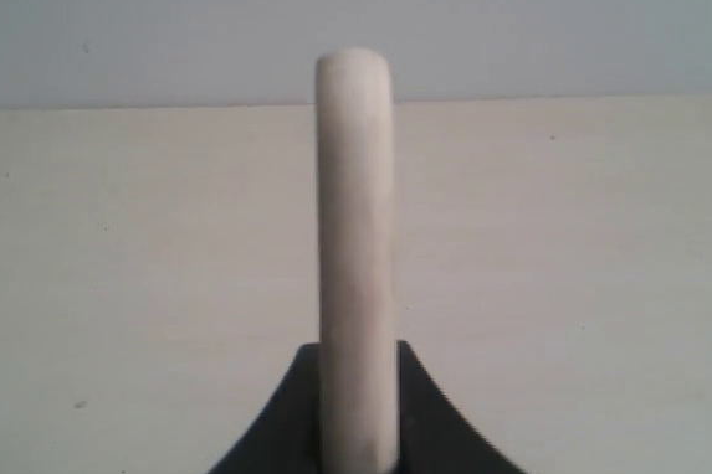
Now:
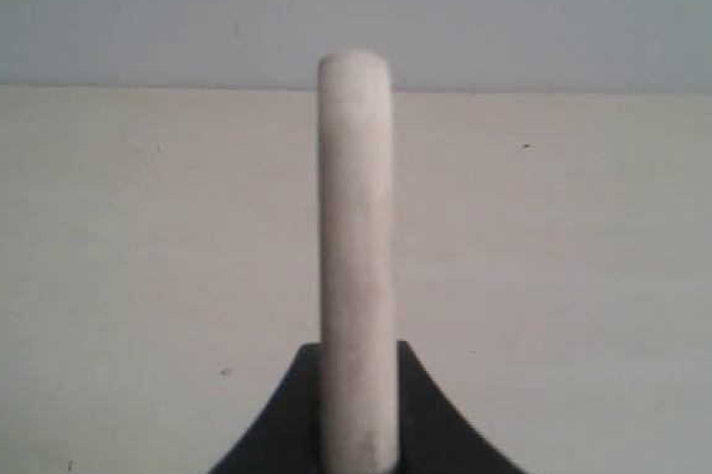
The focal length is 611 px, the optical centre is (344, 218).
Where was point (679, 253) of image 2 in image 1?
[505, 250]
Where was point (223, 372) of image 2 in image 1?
[78, 404]
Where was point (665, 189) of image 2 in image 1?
[496, 192]
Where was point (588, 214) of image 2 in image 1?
[430, 219]
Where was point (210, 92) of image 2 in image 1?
[67, 116]
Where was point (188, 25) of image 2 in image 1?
[37, 50]
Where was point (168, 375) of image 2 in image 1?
[20, 412]
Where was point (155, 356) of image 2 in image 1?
[7, 395]
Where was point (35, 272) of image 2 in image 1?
out of view
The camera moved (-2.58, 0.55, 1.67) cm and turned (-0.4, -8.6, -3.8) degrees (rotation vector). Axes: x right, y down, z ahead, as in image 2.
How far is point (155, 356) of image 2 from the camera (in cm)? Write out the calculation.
Same point in image 1: (7, 395)
Lens distortion: small
With the camera's turn undone = (7, 395) rotated by (0.4, 8.6, 3.8) degrees = (109, 360)
Disparity in x = 109 - 155 = -46 px
Pixels from centre = 109 - 344 = -235 px
Depth = (focal length * move right - pixels from centre * move ahead) / disparity = (611 * (-2.58) - (-235) * 1.67) / (-46) = (-1576.38 - (-392.45)) / (-46) = -1183.93 / (-46) = 25.7 cm
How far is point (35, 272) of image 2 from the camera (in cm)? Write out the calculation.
Same point in image 1: out of view, so can't triangulate
Depth ≈ 31.1 cm
